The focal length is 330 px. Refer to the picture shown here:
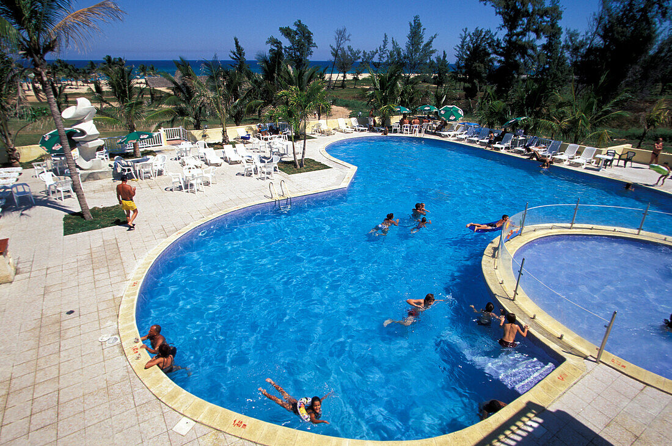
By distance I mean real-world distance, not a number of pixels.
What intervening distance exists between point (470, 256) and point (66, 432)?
904cm

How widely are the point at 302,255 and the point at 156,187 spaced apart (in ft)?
23.8

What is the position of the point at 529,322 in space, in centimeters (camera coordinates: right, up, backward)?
(358, -183, -605)

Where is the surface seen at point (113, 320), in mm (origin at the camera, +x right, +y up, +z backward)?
(-4008, -1759, -5922)

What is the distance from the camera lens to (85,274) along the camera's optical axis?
7.27 m

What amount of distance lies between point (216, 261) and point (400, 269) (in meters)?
4.89

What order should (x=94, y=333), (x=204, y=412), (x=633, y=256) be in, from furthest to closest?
1. (x=633, y=256)
2. (x=94, y=333)
3. (x=204, y=412)

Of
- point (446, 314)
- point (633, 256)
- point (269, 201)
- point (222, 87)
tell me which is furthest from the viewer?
point (222, 87)

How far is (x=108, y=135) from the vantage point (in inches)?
995

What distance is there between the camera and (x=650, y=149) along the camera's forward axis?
18250mm

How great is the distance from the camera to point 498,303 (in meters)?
6.66

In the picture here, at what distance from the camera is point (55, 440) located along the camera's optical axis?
157 inches

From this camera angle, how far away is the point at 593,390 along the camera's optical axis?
15.4 feet

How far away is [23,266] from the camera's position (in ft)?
24.6

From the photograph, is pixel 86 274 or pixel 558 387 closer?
pixel 558 387

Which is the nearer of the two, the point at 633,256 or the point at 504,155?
the point at 633,256

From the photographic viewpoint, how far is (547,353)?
18.1 ft

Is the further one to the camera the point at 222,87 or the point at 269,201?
the point at 222,87

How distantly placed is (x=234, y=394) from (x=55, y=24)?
926 centimetres

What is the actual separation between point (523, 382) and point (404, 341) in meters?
2.07

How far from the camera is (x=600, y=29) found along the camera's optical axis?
98.0 feet

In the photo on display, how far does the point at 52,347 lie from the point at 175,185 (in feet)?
27.6

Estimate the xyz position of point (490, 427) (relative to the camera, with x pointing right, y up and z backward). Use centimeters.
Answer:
(199, -263, -421)
